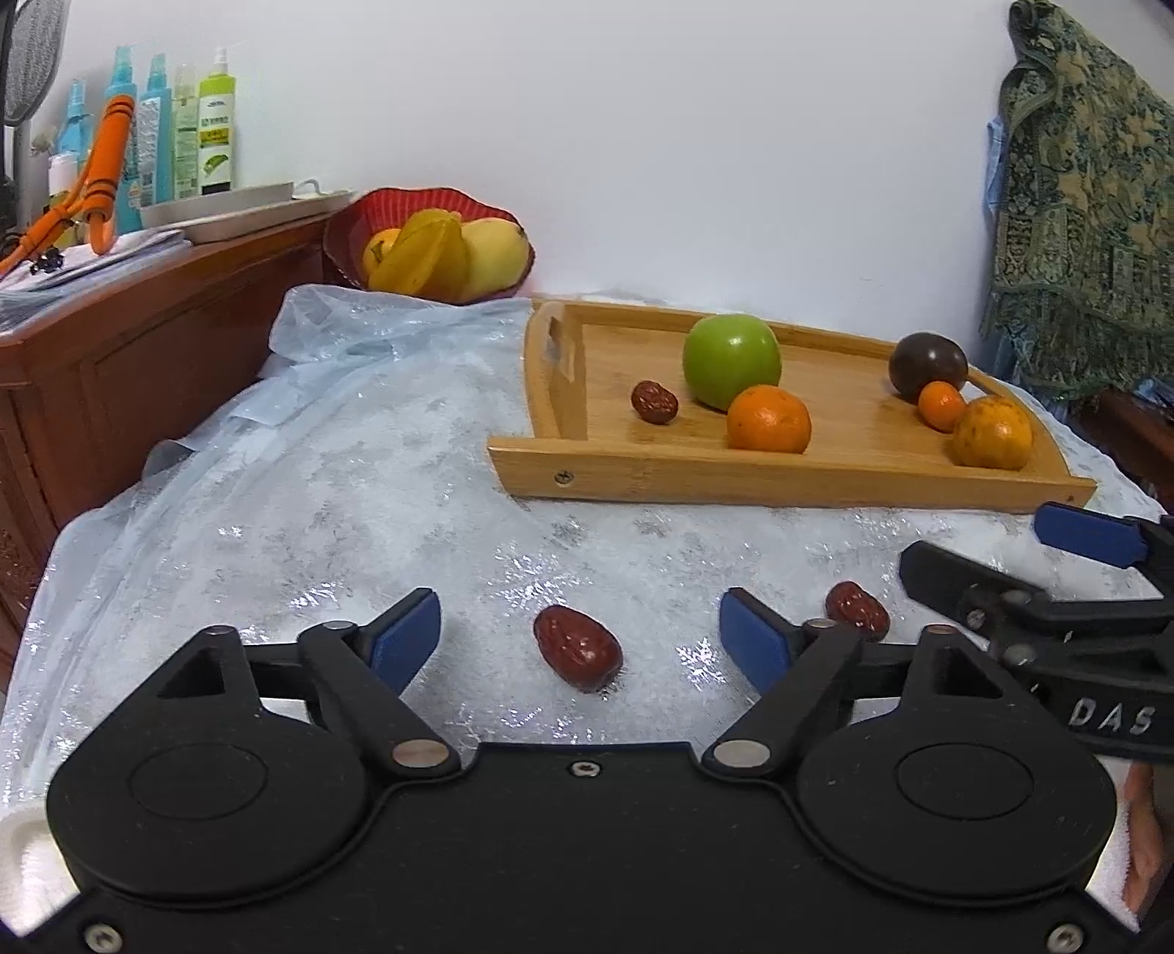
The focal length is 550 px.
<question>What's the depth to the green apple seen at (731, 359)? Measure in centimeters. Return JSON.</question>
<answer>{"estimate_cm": 29}</answer>
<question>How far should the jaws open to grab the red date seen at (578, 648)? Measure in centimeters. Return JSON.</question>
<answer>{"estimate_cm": 2}</answer>
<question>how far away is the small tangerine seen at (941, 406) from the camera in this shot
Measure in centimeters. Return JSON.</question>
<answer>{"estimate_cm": 32}</answer>
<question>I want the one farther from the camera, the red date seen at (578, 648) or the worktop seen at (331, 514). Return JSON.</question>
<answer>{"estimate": "worktop"}</answer>
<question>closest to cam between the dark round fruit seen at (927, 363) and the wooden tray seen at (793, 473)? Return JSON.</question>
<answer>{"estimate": "wooden tray"}</answer>
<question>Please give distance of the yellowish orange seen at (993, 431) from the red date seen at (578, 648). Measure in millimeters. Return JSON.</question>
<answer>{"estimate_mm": 263}</answer>
